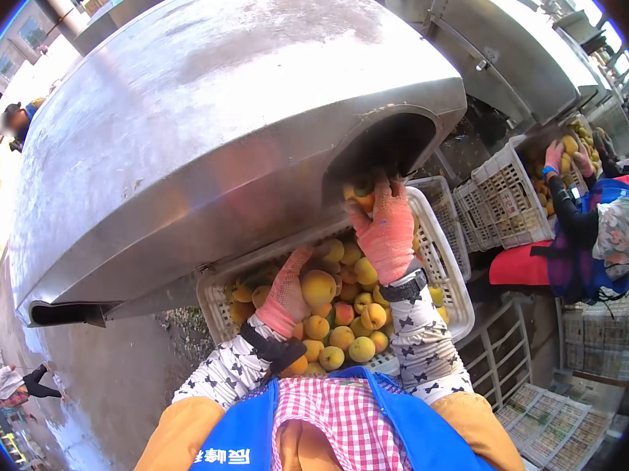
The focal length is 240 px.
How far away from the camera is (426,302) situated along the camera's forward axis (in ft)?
0.992

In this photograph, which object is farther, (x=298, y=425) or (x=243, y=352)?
(x=243, y=352)

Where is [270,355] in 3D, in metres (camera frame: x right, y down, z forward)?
(-0.066, 0.179, 0.326)

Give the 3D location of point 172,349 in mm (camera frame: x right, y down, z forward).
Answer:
(-993, 798, 1343)

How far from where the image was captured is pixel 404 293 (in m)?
0.300

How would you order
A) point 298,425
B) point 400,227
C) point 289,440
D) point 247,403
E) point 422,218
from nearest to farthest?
point 289,440 → point 298,425 → point 247,403 → point 400,227 → point 422,218

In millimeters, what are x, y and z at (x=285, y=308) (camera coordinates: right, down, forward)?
(-42, 107, 340)

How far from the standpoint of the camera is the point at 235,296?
0.516 metres

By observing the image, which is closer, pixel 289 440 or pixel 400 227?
pixel 289 440

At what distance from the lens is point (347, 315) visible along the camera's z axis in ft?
1.864

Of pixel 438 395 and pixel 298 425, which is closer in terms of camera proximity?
pixel 298 425

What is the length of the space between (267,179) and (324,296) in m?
0.203

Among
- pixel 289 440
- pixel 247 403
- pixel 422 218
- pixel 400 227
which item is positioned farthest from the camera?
pixel 422 218

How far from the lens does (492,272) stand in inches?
28.49

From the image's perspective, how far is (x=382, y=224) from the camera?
0.999ft

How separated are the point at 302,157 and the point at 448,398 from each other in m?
0.324

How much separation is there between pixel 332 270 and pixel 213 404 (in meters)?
0.282

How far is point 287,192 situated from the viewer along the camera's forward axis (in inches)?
10.34

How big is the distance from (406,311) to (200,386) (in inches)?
12.50

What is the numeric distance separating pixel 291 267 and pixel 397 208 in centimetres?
16.9

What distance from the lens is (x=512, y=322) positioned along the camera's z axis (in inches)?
55.71

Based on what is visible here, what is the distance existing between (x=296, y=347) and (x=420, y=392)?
20.9 centimetres

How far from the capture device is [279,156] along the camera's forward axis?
208mm
